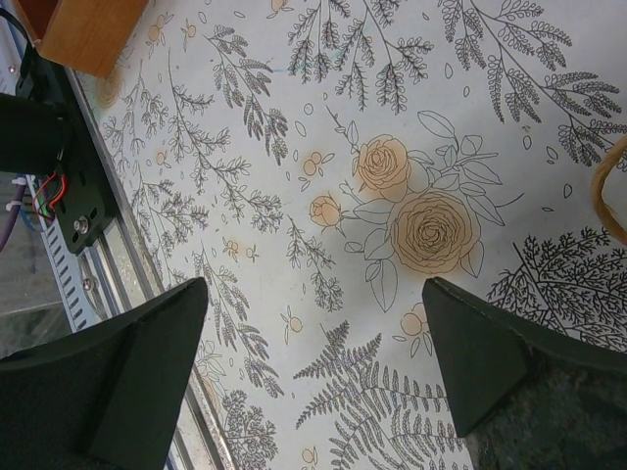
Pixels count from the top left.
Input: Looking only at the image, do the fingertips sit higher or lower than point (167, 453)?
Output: Higher
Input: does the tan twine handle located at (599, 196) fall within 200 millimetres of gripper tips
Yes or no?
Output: Yes
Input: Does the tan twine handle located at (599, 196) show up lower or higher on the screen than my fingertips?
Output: Higher
